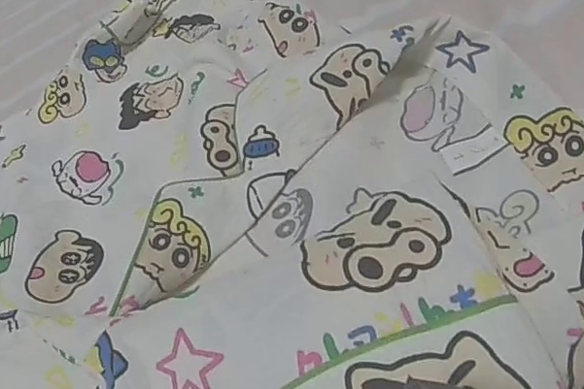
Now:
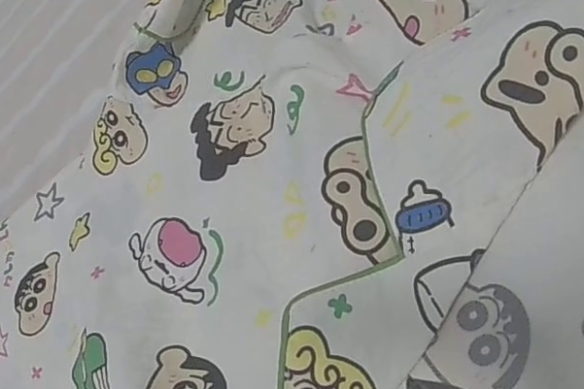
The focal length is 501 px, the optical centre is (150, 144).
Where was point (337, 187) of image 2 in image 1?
[210, 129]
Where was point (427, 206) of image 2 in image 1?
[264, 141]
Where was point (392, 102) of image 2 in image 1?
[257, 85]
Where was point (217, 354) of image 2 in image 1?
[101, 236]
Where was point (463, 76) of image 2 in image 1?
[302, 70]
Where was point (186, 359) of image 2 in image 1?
[77, 239]
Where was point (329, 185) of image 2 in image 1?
[206, 127]
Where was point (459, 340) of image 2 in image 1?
[270, 224]
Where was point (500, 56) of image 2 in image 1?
[325, 60]
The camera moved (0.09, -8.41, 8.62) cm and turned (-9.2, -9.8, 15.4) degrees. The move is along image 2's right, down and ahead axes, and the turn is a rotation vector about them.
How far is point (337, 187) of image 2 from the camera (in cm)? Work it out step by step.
Match in image 1: (210, 129)
Lens distortion: too large to triangulate
Depth by eye ≈ 18.3 cm
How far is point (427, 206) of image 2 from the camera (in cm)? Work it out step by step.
Match in image 1: (264, 141)
Lens distortion: too large to triangulate
Depth by eye ≈ 15.6 cm
